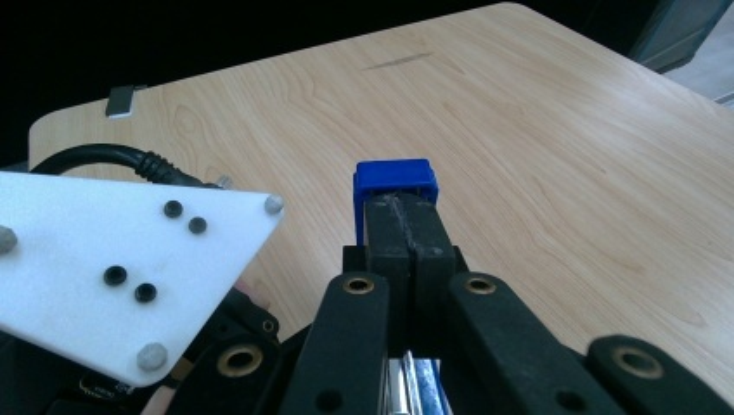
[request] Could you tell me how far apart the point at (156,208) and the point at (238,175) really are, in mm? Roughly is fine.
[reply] 214mm
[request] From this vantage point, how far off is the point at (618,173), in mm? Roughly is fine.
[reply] 304mm
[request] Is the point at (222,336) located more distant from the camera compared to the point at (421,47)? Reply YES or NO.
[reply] NO
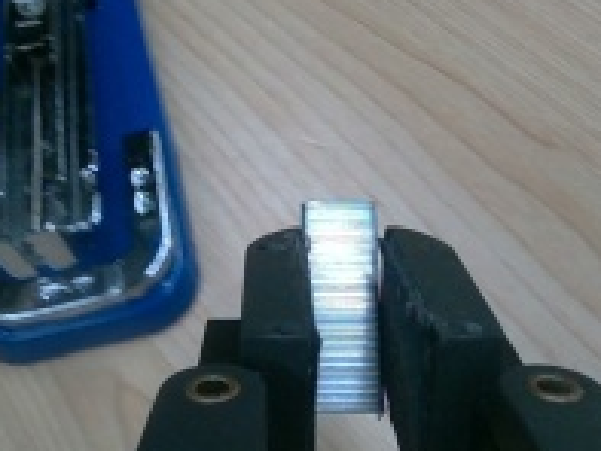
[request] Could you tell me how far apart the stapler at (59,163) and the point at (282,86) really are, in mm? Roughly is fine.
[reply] 72mm
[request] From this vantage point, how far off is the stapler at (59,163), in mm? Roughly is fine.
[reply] 159mm
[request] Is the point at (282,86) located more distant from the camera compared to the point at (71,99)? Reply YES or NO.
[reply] YES
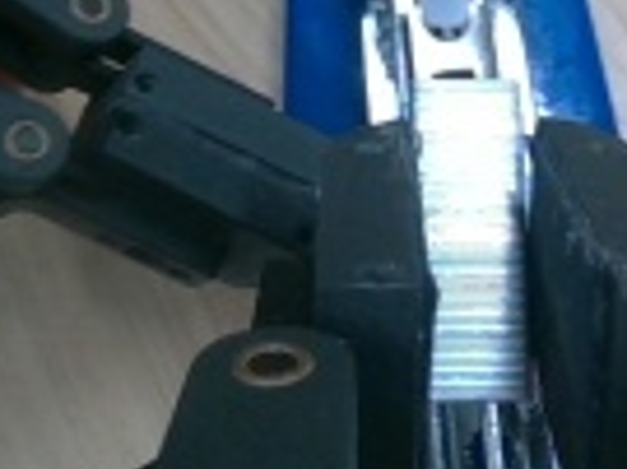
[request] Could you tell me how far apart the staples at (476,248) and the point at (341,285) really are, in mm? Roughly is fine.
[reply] 25mm
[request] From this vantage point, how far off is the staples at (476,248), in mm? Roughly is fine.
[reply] 96mm
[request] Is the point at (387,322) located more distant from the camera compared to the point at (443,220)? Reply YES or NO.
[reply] NO
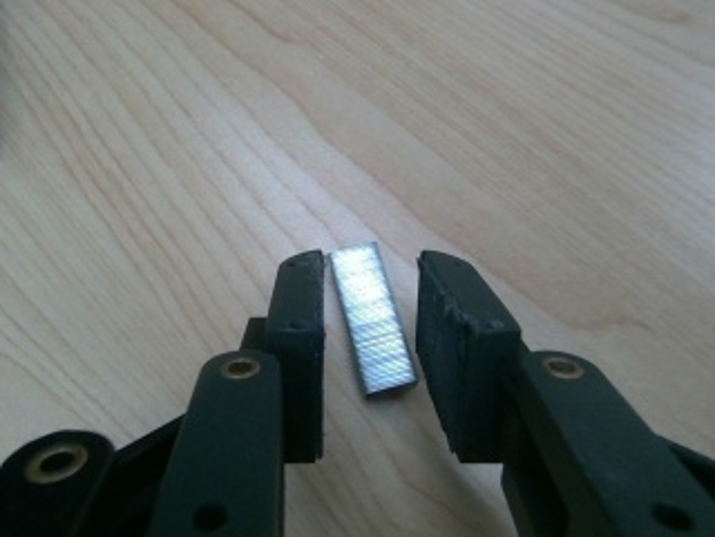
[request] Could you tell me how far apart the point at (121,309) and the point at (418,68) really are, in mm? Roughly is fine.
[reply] 114mm
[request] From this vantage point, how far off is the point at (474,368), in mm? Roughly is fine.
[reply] 75mm
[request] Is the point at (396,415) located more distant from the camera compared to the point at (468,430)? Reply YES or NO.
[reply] YES
